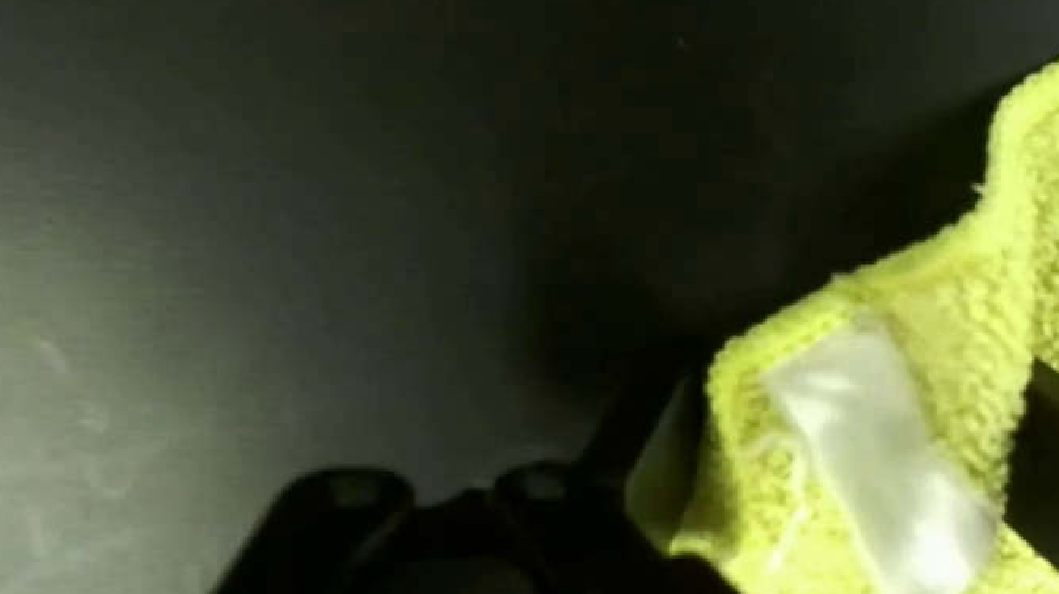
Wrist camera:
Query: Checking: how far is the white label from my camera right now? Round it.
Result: 6in.
